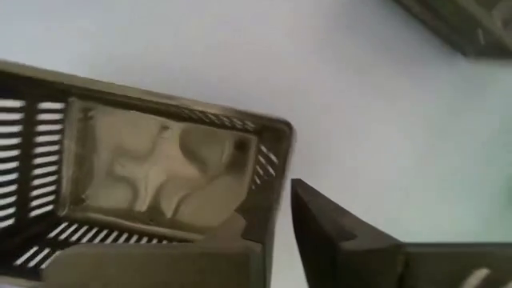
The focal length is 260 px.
- Which way should I jog the tool to line it up with the blurred black basket located at <144, 176>, left or right?
- left
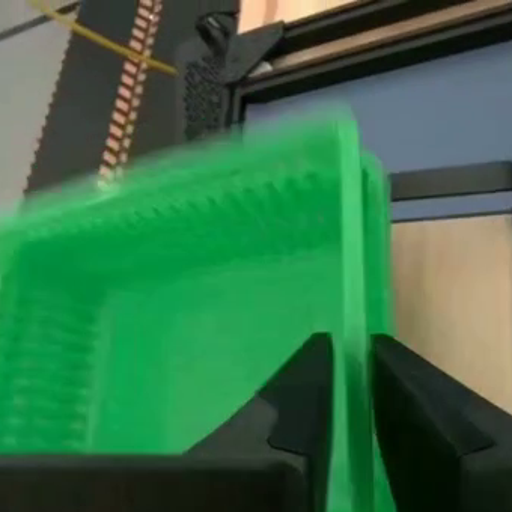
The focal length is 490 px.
- Which way should I jog the tool to line it up with the green basket located at <154, 301>, left or right?
- left
